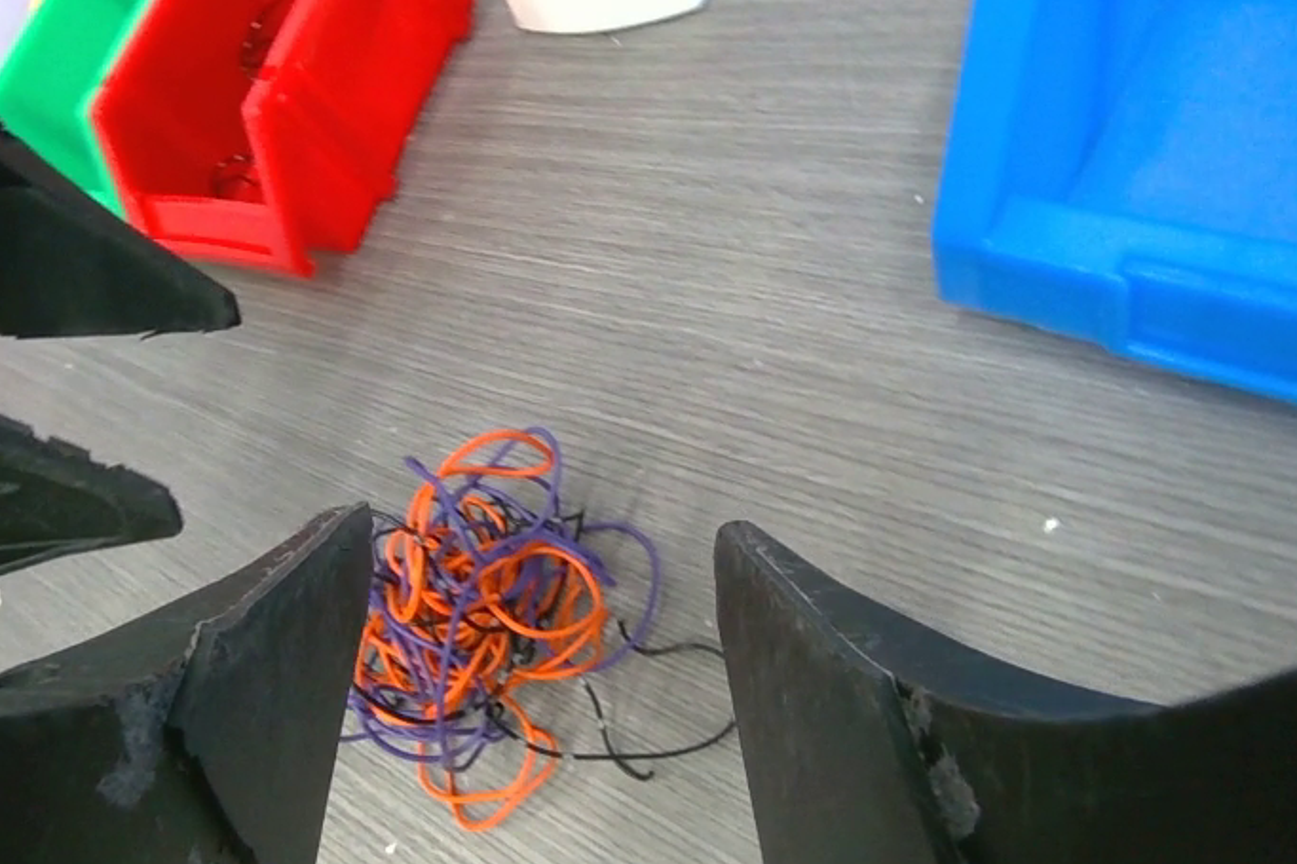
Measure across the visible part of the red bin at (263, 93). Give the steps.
Physical size ~ 13.9 cm
Opposite edges: (95, 129), (411, 129)
Size in pixels = 411 - 95 = 316 px
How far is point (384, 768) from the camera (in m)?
0.27
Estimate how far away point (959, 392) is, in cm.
22.7
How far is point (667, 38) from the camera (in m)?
0.33
